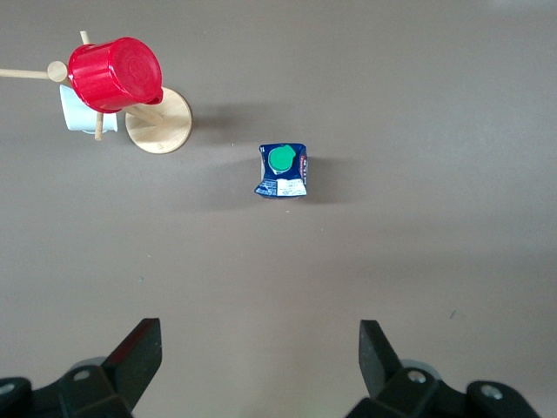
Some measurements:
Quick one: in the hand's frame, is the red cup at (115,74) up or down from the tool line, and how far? Roughly 7.5in up.
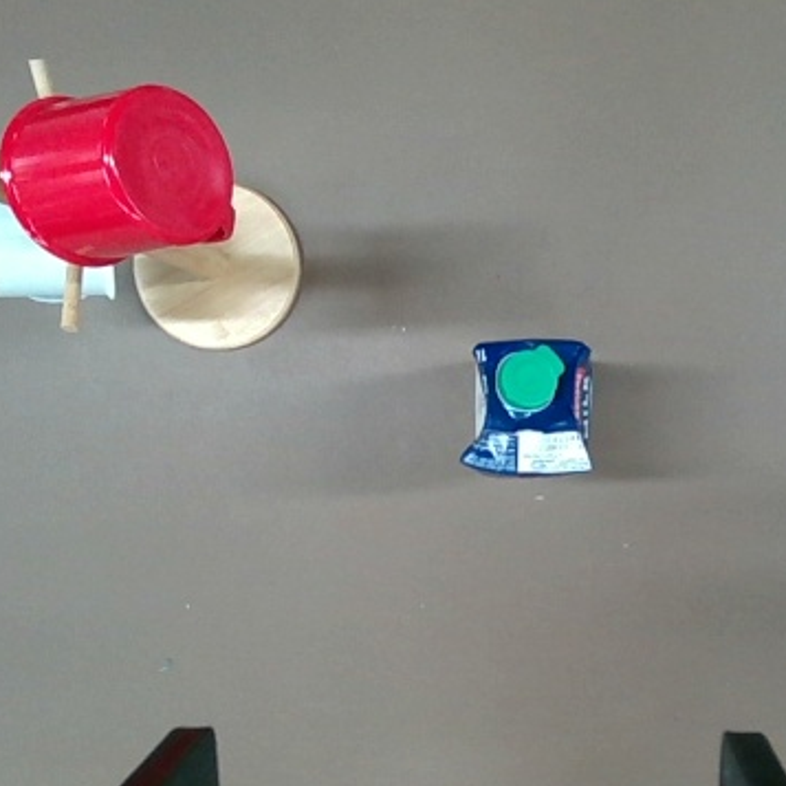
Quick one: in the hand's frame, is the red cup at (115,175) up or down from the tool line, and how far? Roughly 6.4in up.
